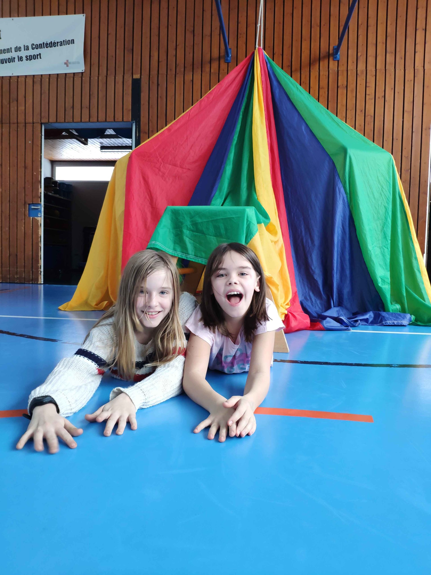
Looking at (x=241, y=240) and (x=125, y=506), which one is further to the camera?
(x=241, y=240)

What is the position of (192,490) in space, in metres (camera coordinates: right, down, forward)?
(-0.04, 0.35, 0.71)

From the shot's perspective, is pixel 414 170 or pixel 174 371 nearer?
pixel 174 371

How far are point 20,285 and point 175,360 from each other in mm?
4001

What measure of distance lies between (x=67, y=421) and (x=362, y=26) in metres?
4.89

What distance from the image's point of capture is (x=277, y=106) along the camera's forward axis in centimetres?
279

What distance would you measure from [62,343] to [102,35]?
416 centimetres

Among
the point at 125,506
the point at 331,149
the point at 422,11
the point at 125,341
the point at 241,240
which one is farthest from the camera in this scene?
the point at 422,11

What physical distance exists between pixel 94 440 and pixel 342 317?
1.87 meters

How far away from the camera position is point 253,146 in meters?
2.54

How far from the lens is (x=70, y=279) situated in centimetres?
590

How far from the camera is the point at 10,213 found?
4859 mm

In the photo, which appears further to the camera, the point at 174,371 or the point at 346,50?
the point at 346,50

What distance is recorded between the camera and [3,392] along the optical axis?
1204 millimetres

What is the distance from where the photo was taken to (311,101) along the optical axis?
9.09ft

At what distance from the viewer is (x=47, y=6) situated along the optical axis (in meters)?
4.69

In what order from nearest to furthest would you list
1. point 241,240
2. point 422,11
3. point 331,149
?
1. point 241,240
2. point 331,149
3. point 422,11

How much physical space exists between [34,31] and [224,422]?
534 cm

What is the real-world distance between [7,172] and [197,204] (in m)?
3.36

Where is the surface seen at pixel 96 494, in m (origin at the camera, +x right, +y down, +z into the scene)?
(-0.20, 0.35, 0.70)

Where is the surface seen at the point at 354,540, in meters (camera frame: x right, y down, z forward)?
(0.20, 0.36, 0.60)

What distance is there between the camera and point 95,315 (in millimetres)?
2691

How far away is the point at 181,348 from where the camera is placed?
1233 mm
